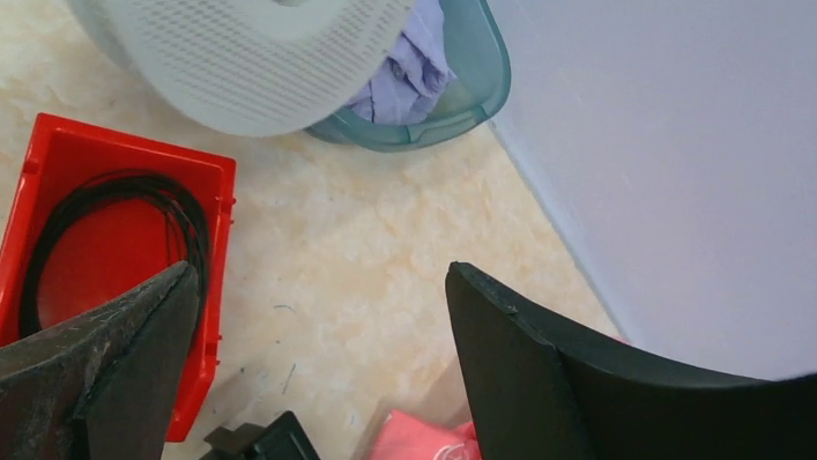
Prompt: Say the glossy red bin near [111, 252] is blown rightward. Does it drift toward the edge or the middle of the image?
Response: the middle

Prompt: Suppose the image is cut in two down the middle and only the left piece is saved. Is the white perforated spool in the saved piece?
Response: yes

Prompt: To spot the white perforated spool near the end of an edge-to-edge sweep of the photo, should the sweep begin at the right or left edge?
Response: right

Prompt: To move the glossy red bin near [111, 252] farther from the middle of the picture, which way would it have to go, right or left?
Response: left

